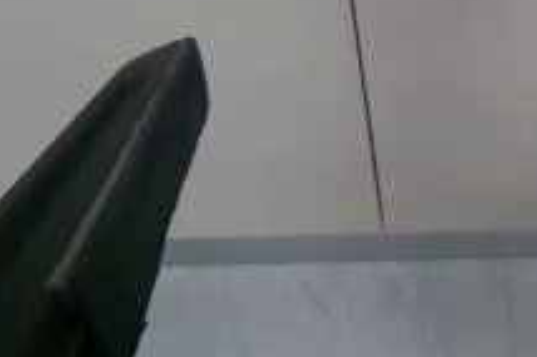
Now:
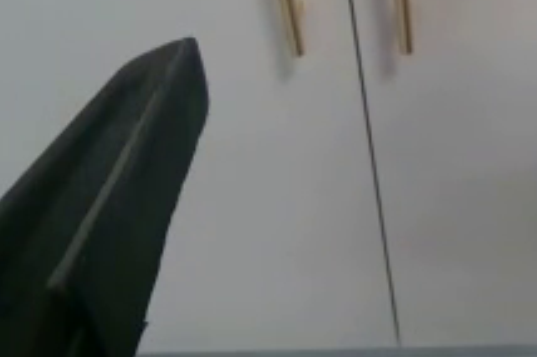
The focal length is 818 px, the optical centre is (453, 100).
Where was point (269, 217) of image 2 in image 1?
[222, 43]
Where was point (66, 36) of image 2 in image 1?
out of view
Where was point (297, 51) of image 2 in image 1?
out of view
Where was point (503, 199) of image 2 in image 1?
[505, 21]
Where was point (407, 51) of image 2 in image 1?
out of view
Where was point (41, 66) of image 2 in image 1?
out of view
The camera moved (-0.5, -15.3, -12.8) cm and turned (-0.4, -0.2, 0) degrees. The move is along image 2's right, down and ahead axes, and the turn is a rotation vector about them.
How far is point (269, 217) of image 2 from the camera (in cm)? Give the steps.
In image 1: (222, 43)
Lens distortion: small
With the camera's turn undone = (222, 43) rotated by (0.4, 0.2, 0) degrees = (225, 37)
Shift in y = 37 − 217 = -180 px
Pixels from centre = 37 − 100 = -63 px
Depth = (focal length × move down − pixels from centre × move ahead) / shift = (818 × (-15.3) − (-63) × (-12.8)) / (-180) = (-12515.4 − 806.4) / (-180) = -13321.8 / (-180) = 74.0 cm
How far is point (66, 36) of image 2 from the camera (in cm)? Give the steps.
In image 1: out of view, so can't triangulate
Depth ≈ 59.6 cm
